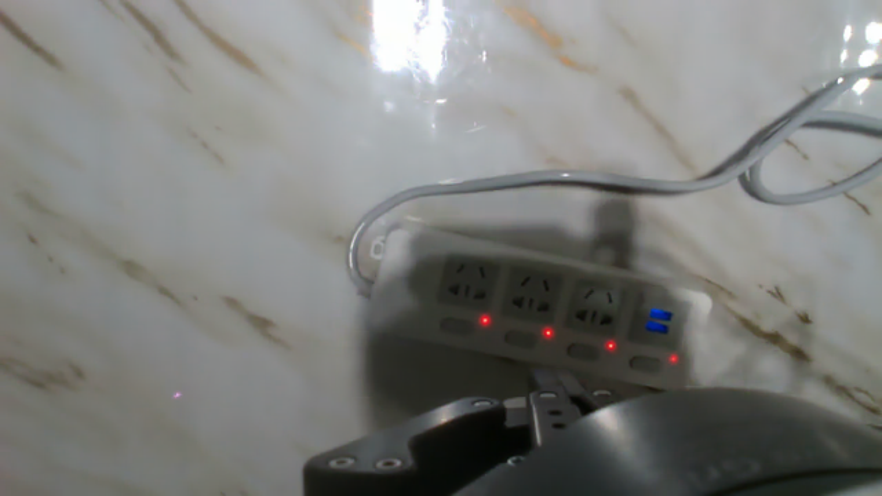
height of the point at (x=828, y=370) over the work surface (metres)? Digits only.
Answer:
0.000
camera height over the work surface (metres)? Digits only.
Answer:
0.414
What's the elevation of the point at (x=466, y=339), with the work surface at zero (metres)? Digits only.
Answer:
0.030
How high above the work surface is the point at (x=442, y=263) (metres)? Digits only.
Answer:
0.031
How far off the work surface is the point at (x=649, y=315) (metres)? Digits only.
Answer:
0.031
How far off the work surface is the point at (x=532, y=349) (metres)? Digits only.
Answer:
0.031
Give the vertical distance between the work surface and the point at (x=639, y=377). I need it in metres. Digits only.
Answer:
0.032
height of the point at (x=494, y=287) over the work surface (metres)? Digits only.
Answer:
0.032
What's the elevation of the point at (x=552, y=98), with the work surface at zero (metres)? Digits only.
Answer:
0.000
